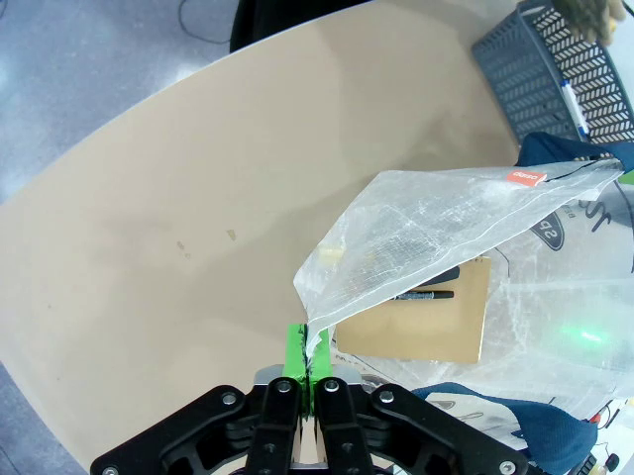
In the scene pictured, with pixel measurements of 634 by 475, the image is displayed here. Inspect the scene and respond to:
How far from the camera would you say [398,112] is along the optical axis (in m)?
0.413

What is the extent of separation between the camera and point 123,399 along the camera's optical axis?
1.200ft

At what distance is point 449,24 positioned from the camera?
0.423 m

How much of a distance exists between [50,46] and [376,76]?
4.446ft

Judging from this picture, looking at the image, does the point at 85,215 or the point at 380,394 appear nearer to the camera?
the point at 380,394

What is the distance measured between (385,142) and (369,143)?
0.070 feet

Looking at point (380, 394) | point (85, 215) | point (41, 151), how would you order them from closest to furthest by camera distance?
point (380, 394) < point (85, 215) < point (41, 151)

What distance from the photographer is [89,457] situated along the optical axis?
0.349 m

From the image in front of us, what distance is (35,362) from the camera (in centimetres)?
33.5

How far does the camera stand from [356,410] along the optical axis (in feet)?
0.323

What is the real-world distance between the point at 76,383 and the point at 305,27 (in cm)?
51.4

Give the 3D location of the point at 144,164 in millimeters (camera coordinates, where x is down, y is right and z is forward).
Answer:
(-90, -185, 367)

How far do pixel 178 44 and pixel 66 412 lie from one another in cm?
121.4

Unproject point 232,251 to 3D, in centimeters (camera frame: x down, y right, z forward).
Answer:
(0.7, -8.6, 39.6)

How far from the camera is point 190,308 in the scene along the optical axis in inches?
15.20

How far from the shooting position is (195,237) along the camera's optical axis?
38.5 cm

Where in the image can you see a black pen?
(422, 295)
